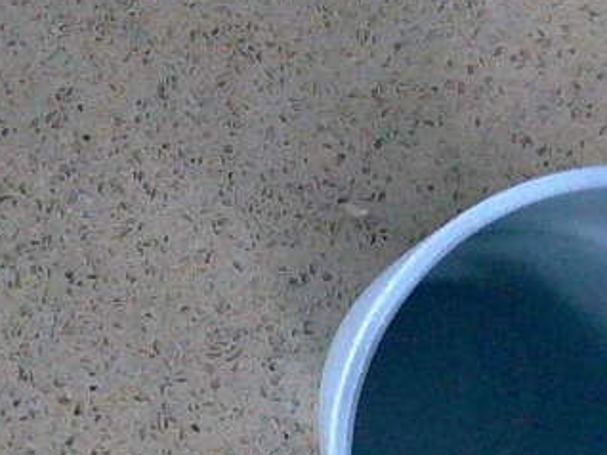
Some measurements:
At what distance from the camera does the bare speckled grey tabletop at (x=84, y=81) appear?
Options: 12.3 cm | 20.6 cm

20.6 cm

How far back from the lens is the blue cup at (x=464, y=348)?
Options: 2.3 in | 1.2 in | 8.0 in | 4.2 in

8.0 in

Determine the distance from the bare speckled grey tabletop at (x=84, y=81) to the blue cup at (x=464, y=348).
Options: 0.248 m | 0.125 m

0.125 m

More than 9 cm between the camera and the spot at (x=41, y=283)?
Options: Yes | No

Yes

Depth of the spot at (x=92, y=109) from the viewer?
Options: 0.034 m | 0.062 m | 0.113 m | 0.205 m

0.205 m

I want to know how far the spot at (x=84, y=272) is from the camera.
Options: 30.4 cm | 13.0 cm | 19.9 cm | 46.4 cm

19.9 cm

